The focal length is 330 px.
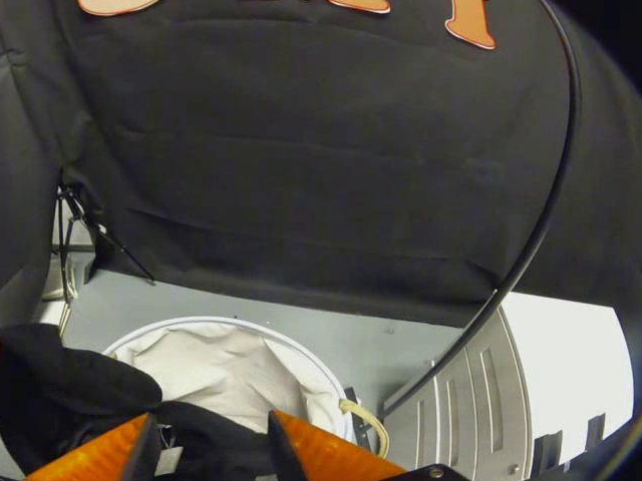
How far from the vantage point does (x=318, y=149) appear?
2.610ft

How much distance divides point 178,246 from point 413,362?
899 mm

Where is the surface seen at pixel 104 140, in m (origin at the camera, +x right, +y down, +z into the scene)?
(-0.567, -0.341, 0.704)

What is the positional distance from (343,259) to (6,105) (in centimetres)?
110.9

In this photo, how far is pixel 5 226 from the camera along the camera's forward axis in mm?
596

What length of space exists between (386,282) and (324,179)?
438 mm

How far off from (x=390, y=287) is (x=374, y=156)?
0.49 meters

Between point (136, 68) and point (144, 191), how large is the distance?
411 millimetres

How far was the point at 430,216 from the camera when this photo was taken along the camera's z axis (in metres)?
0.92

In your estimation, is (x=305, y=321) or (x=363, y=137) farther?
(x=305, y=321)

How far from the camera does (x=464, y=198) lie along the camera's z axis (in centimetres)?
89.3

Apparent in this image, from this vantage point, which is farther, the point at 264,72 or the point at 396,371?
the point at 396,371

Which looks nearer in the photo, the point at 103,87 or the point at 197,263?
the point at 103,87

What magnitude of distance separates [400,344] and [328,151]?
0.73 m

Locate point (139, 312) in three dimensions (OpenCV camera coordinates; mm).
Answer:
(-578, 266, 892)

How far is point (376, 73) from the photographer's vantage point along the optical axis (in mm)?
691

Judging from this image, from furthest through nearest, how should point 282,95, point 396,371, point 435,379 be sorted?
point 396,371 > point 282,95 > point 435,379

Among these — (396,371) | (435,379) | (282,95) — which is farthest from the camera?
(396,371)

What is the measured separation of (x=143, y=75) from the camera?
0.62 metres

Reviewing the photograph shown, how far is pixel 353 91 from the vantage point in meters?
0.71

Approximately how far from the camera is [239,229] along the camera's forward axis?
90.5 centimetres

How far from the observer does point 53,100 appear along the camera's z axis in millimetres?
580

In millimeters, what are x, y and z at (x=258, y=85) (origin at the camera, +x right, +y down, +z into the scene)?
(-116, -428, 689)
